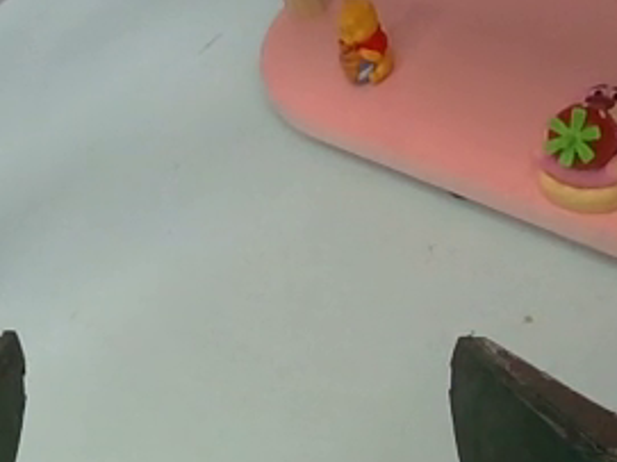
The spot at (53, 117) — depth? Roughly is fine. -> I'd estimate 26 in.
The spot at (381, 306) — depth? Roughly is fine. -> I'd estimate 19 in.
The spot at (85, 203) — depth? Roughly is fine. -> I'd estimate 23 in.
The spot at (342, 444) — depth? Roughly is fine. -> I'd estimate 17 in.
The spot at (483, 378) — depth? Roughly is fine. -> I'd estimate 5 in.
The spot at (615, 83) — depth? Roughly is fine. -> I'd estimate 19 in.
